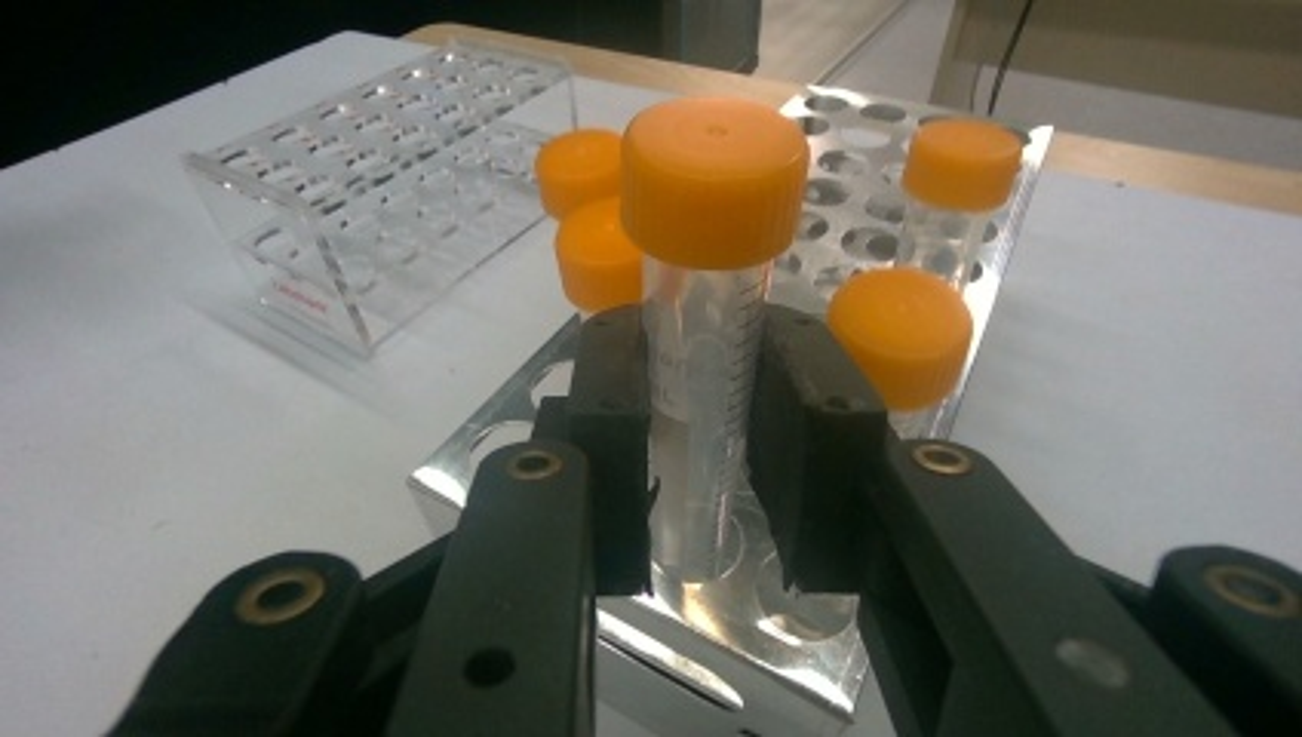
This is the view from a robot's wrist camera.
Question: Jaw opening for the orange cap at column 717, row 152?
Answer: approximately 18 mm

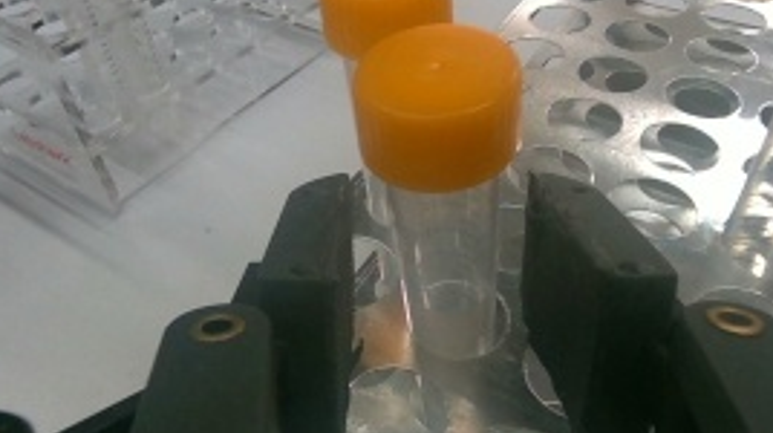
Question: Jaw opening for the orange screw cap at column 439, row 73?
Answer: approximately 20 mm

